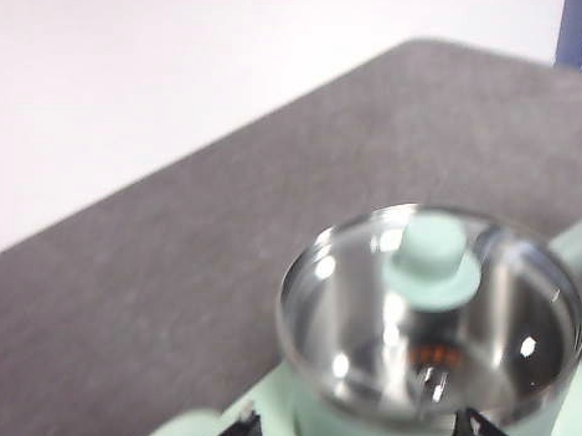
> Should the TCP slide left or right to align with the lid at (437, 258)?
right
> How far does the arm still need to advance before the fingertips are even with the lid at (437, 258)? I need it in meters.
about 0.136 m
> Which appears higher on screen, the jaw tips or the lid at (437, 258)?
the lid at (437, 258)
